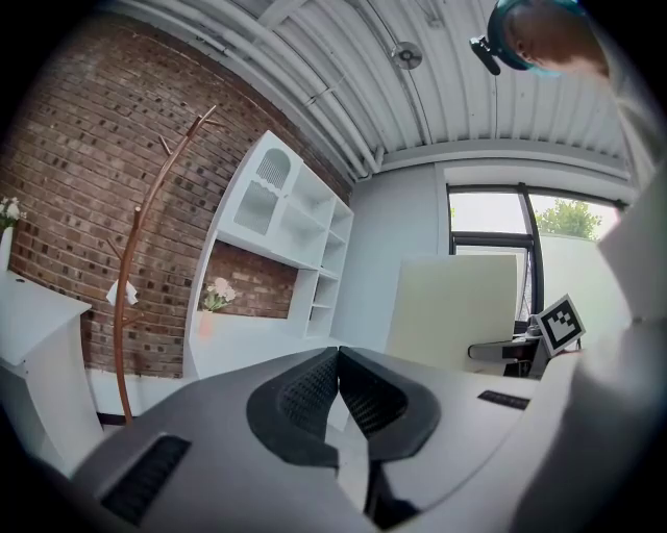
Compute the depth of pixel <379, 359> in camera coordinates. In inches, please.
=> Seen from the camera, pixel <379, 359> lies at a depth of 3.4 in.
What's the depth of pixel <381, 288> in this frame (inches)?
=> From where the picture was taken, pixel <381, 288> is about 55.9 in away.
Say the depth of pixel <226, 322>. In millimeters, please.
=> In camera coordinates, pixel <226, 322> has a depth of 811 mm.
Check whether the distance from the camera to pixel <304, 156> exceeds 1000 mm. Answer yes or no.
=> Yes.
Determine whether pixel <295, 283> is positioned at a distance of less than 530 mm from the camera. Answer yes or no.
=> No.
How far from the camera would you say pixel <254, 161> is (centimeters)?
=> Pixel <254, 161> is at a depth of 67.4 cm.
